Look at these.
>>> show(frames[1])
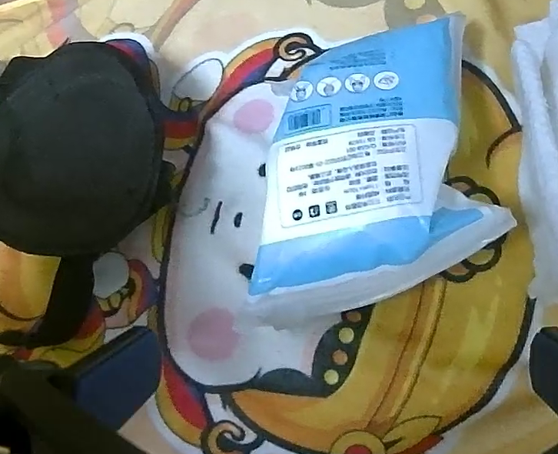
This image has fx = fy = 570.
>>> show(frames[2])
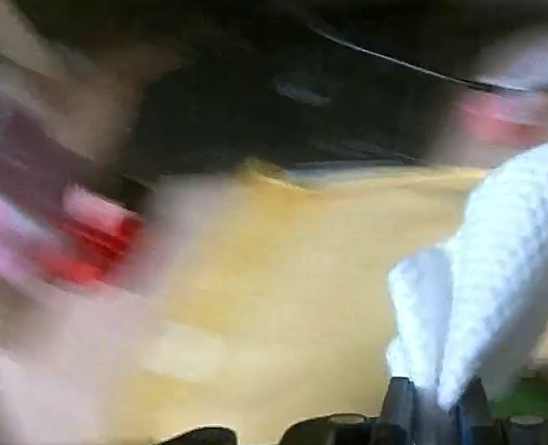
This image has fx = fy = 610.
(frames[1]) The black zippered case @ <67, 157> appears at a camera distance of 251 mm.
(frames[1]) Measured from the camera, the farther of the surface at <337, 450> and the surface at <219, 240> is the surface at <219, 240>.
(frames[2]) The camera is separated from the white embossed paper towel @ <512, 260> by 117 mm.
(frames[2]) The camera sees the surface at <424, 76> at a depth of 340 mm.
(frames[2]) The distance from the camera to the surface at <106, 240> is 511 mm.
